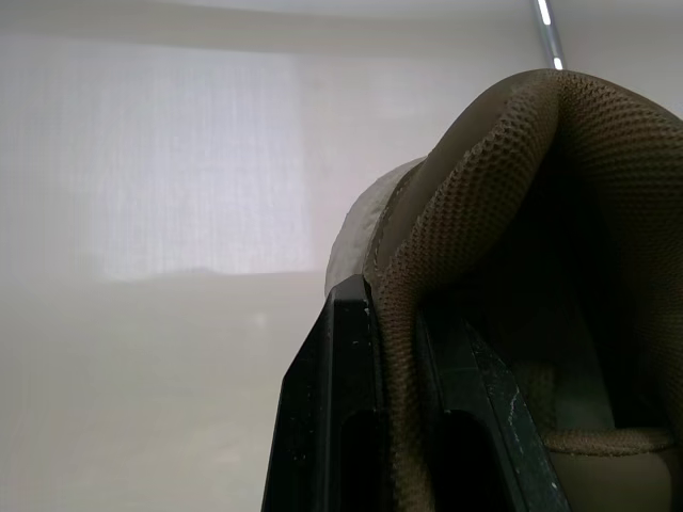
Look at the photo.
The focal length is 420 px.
**What is the depth separation between the spot at column 396, row 376 and the spot at column 614, row 268, the farther of the two? Round it.**
~2 cm.

**The spot at column 508, row 377 is how far from the camera? Round it.**
~6 cm.

**How far does the camera sit from the spot at column 651, row 325? Round it.**
~9 cm.

**What distance is the spot at column 367, row 216 from the camera at? Round it.**
~10 cm.

